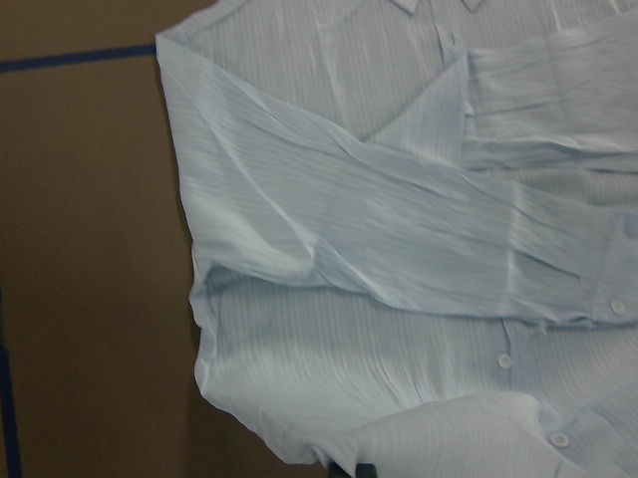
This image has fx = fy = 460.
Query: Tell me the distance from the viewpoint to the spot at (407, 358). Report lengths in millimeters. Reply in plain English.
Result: 407 mm, roughly.
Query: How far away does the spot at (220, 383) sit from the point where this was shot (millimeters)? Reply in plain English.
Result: 382 mm or so.
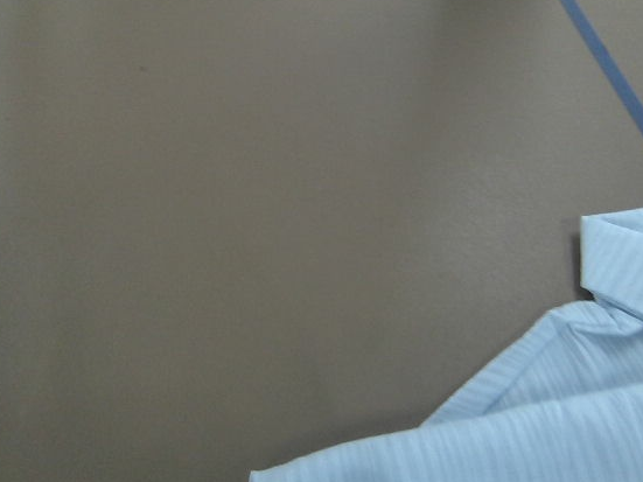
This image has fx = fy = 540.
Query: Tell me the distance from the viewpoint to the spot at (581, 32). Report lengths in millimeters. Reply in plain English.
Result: 344 mm, roughly.
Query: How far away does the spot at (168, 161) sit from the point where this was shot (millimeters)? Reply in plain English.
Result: 303 mm or so.
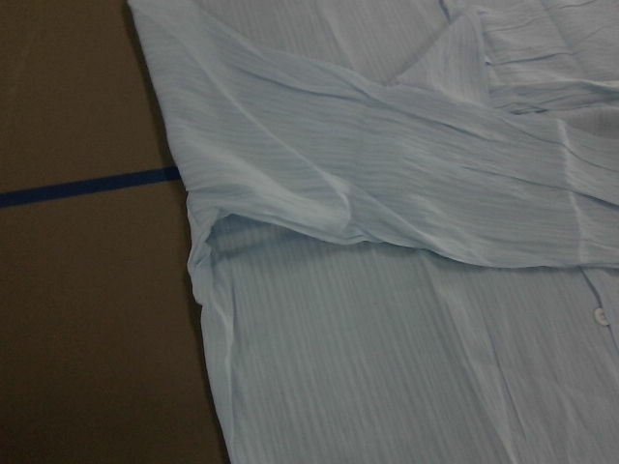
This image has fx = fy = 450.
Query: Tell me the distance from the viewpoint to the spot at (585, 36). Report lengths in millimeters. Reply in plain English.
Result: 429 mm, roughly.
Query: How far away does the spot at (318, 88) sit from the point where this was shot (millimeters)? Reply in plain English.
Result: 341 mm or so.
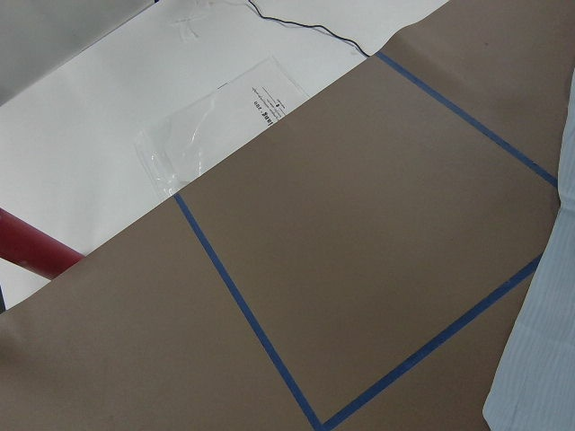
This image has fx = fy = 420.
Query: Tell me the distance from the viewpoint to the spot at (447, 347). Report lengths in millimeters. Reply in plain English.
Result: 459 mm, roughly.
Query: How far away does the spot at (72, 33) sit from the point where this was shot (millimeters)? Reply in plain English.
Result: 1109 mm or so.
